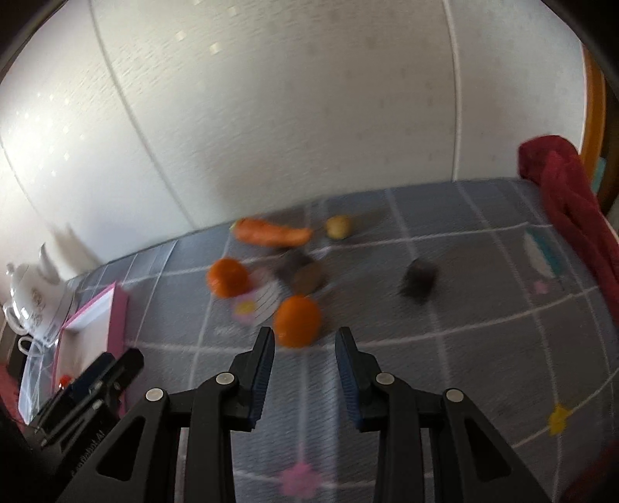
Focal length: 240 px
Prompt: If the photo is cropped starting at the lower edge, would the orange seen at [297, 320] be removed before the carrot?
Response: Yes.

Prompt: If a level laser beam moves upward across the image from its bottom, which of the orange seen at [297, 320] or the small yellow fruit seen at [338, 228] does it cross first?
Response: The orange.

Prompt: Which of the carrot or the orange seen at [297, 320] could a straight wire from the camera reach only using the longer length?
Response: The carrot.

